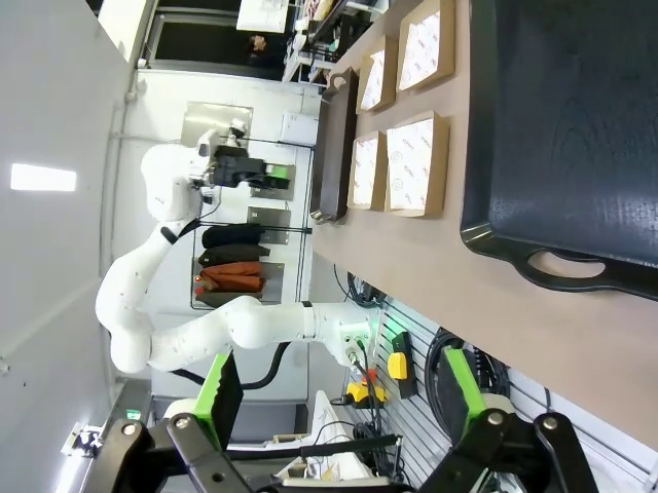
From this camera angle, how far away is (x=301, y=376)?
4.833m

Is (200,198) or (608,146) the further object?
(200,198)

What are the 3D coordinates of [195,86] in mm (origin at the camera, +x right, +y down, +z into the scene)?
(-1616, -2024, 3982)

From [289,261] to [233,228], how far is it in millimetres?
810

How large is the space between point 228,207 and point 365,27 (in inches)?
98.40

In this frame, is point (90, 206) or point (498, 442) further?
point (90, 206)

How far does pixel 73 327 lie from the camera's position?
9.214 feet

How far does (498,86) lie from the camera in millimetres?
364

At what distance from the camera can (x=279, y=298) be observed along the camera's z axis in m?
4.479

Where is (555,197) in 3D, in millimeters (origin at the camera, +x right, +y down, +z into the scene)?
(205, -52, 293)

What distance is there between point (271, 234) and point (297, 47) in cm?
222.4

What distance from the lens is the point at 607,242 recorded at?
0.238 meters

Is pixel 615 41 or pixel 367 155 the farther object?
pixel 367 155

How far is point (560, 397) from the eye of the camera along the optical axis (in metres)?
0.337

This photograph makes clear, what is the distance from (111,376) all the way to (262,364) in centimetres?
193.4

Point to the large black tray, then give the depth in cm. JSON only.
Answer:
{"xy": [576, 123], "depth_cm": 26.4}

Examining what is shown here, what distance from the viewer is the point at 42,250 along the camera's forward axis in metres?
2.198

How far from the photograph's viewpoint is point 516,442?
0.083 metres
